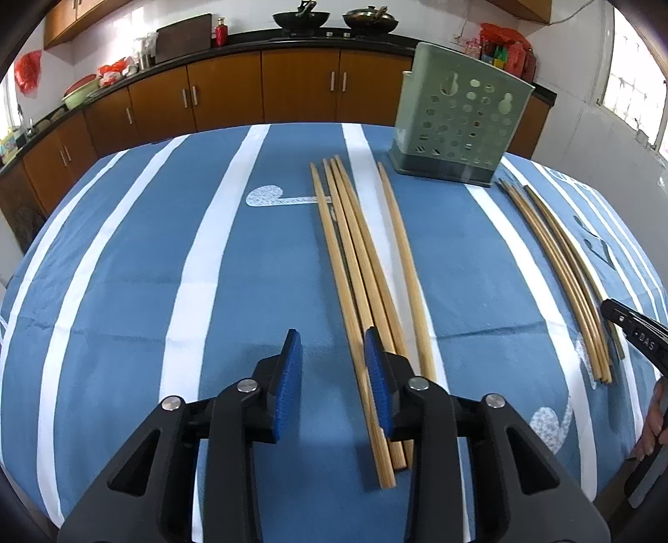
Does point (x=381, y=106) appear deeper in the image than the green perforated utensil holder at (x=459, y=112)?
yes
